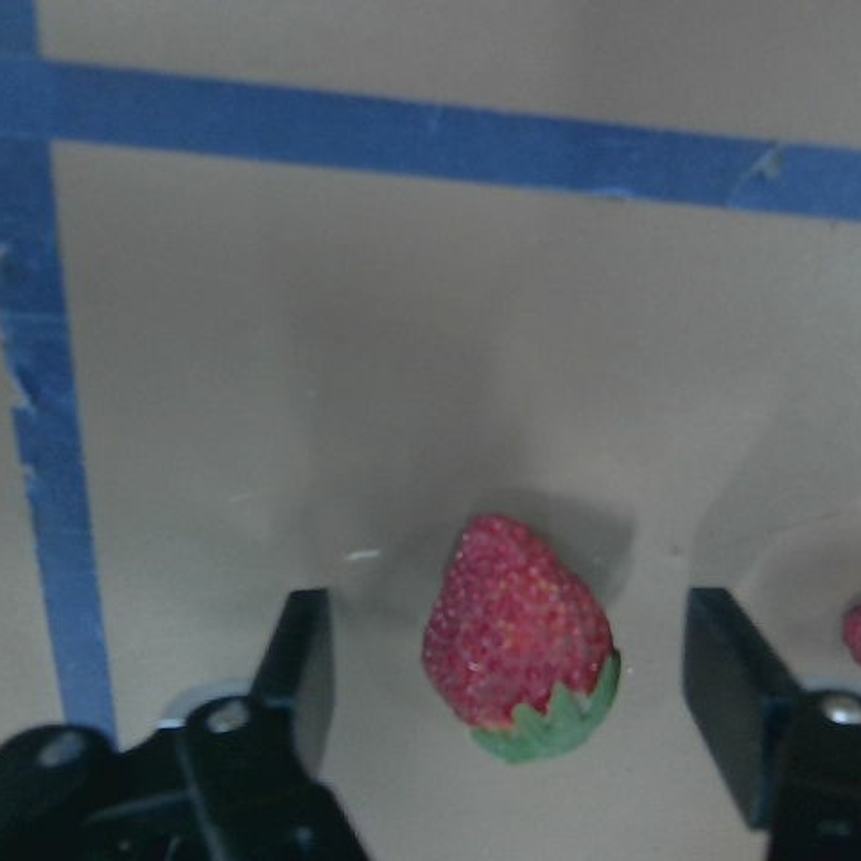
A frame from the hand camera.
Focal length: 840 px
**Question:** Set the gripper width for the strawberry at pixel (x=519, y=655): how wide is it?
**Answer:** ~3.3 centimeters

